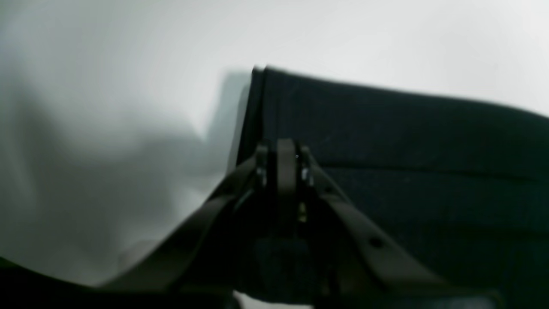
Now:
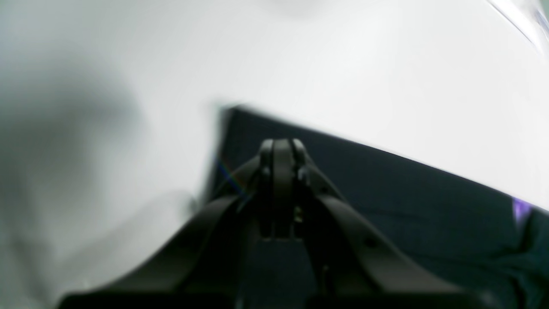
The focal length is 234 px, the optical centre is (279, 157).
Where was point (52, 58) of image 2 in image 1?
[129, 13]
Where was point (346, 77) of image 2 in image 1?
out of view
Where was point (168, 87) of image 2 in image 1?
[228, 17]
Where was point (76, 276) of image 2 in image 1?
[179, 197]
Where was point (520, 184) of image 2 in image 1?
out of view
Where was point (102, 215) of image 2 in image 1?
[191, 144]
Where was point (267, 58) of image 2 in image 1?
out of view
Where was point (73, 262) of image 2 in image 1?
[176, 185]
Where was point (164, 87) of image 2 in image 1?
[224, 18]
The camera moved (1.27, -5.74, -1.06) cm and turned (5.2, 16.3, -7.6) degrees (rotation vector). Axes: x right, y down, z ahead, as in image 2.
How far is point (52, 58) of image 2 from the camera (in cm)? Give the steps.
Same point in image 1: (129, 13)
Lens distortion: small
With the camera's turn undone = (129, 13) rotated by (-5.2, -16.3, 7.6) degrees = (52, -17)
Disparity in y = -17 - 58 = -75 px
Pixels from centre = -17 - 157 = -174 px
Depth = (focal length * move down - pixels from centre * move ahead) / disparity = (234 * (-5.74) - (-174) * (-1.06)) / (-75) = (-1343.16 - 184.44) / (-75) = -1527.6 / (-75) = 20.4 cm
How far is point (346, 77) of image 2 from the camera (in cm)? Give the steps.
Same point in image 1: out of view, so can't triangulate
Depth ~ 28.8 cm
